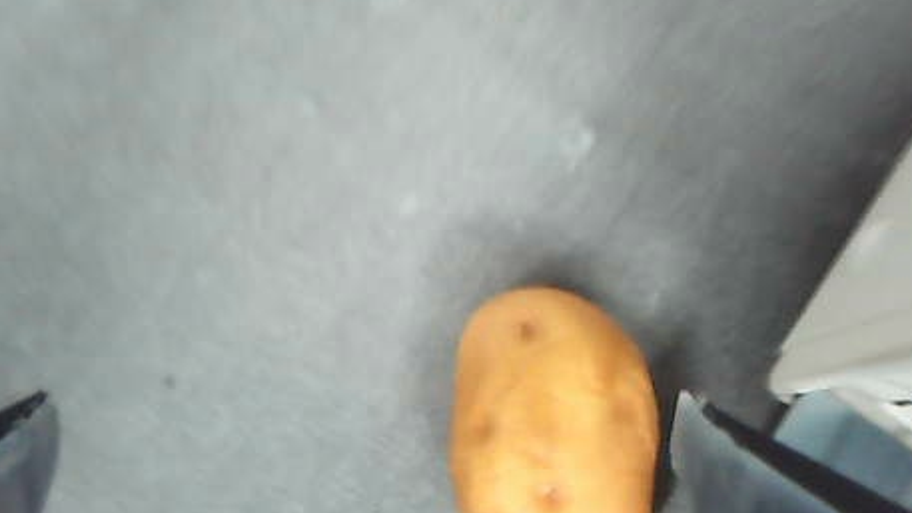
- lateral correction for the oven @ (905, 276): Right 0.125 m
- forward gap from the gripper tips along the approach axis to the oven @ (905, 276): 0.084 m
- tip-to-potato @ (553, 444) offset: Right 0.048 m, then down 0.072 m, then forward 0.099 m
